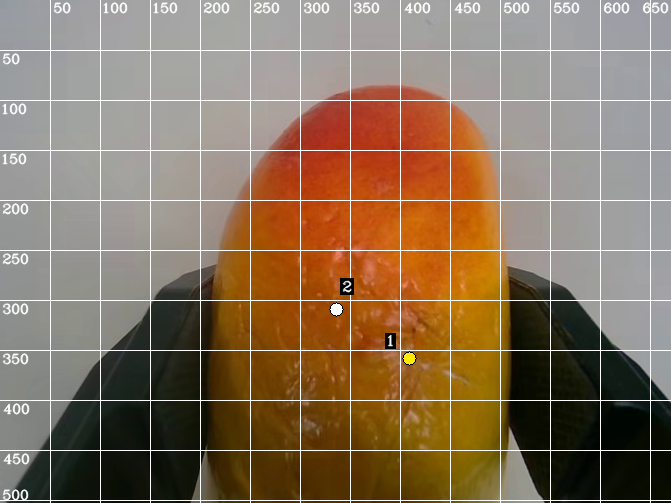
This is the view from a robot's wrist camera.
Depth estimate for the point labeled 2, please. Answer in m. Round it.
roughly 0.06 m

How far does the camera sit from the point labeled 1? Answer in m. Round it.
roughly 0.06 m

